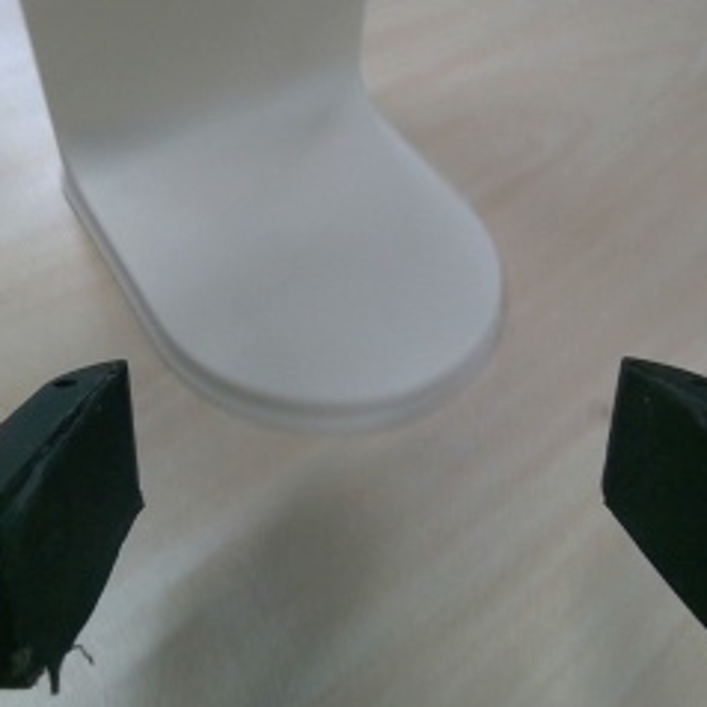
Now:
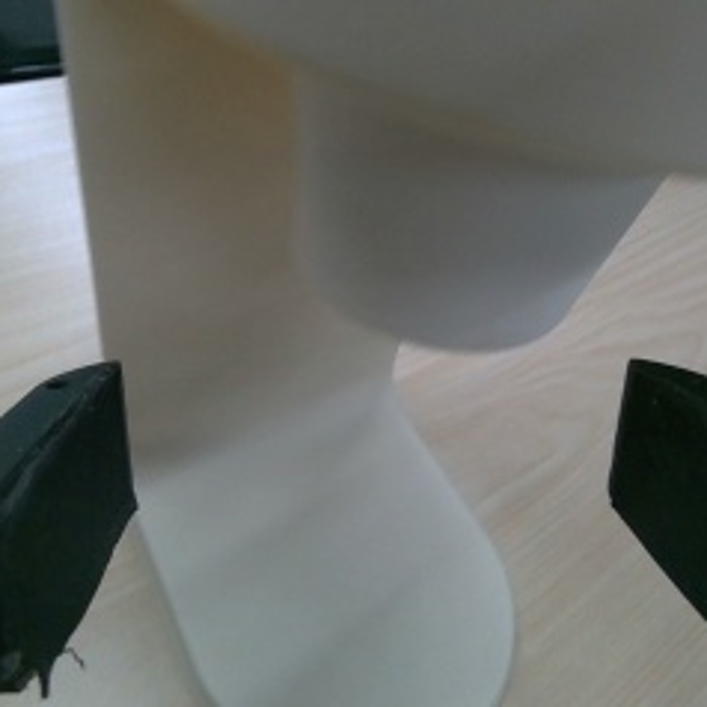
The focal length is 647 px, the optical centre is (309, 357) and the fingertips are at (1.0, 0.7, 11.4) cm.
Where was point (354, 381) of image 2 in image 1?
[324, 61]
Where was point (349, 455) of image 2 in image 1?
[319, 149]
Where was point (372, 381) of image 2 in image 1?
[344, 62]
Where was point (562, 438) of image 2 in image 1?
[553, 136]
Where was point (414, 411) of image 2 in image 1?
[387, 109]
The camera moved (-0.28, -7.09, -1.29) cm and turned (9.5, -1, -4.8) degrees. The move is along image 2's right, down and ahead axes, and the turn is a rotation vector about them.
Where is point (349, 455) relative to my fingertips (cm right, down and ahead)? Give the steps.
Same point in image 1: (319, 149)
Lens distortion: small
With the camera's turn undone = (319, 149) rotated by (-9.5, 1, 4.8) degrees = (342, 264)
Shift in y = 264 − 455 = -191 px
Pixels from centre = 264 − 357 = -93 px
Depth = (focal length × move down − pixels from centre × move ahead) / shift = (647 × (-7.09) − (-93) × (-1.29)) / (-191) = (-4587.23 − 119.97) / (-191) = -4707.2 / (-191) = 24.6 cm
Right of the camera = (x − centre x) × depth / focal length = (349 − 309) × 24.6 / 647 = 1.5 cm
Down from the camera = (y − centre y) × depth / focal length = (455 − 357) × 24.6 / 647 = 3.7 cm
Offset = (right, down, depth) − fingertips = (1.5, 3.7, 24.6) − (1.0, 0.7, 11.4) = (0.5, 3.0, 13.2) cm
Between the fingers? no
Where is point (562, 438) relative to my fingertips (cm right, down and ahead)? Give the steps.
Same point in image 1: (553, 136)
Lens distortion: small
With the camera's turn undone = (553, 136) rotated by (-9.5, 1, 4.8) degrees = (569, 270)
Shift in y = 270 − 438 = -168 px
Pixels from centre = 270 − 357 = -87 px
Depth = (focal length × move down − pixels from centre × move ahead) / shift = (647 × (-7.09) − (-87) × (-1.29)) / (-168) = (-4587.23 − 112.23) / (-168) = -4699.46 / (-168) = 28.0 cm
Right of the camera = (x − centre x) × depth / focal length = (562 − 309) × 28.0 / 647 = 10.9 cm
Down from the camera = (y − centre y) × depth / focal length = (438 − 357) × 28.0 / 647 = 3.5 cm
Offset = (right, down, depth) − fingertips = (10.9, 3.5, 28.0) − (1.0, 0.7, 11.4) = (9.9, 2.8, 16.6) cm
Between the fingers? no
